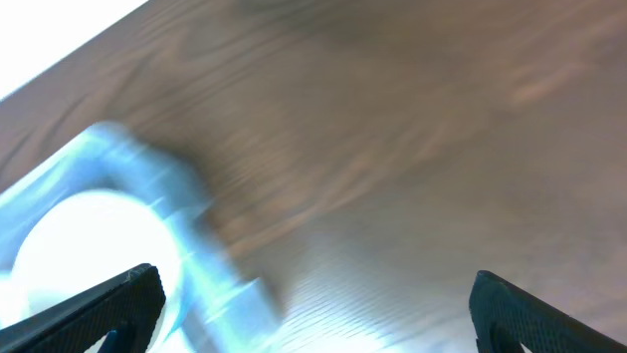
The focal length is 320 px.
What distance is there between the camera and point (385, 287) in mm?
358

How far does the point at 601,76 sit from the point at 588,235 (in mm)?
167

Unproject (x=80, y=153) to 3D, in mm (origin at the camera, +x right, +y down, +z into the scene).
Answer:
(-304, -31, 415)

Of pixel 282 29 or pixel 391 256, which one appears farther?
pixel 282 29

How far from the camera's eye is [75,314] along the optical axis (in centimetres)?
6.8

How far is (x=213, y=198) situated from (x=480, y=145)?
310mm

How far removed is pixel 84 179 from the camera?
413 mm

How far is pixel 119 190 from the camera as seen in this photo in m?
0.405

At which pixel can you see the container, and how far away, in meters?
(114, 217), 0.322 meters

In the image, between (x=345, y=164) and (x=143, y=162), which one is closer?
(x=345, y=164)

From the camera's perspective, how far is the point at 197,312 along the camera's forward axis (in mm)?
382

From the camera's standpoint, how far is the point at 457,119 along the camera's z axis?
0.355 m

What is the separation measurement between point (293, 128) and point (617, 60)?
350 millimetres

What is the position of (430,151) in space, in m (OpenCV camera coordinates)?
(0.129, -0.028, 0.357)

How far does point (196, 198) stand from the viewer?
39.0 centimetres

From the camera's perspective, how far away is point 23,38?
1.241 feet

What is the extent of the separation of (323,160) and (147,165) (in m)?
0.221

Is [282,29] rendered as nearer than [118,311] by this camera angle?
No
